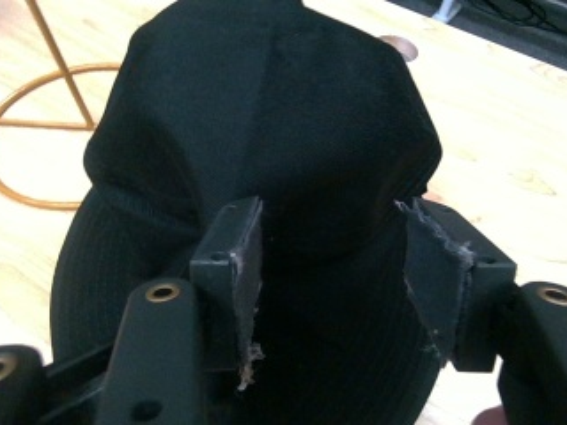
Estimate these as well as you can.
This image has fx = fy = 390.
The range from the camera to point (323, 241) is 162mm.
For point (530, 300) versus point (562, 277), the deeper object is point (562, 277).
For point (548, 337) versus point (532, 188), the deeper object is point (532, 188).
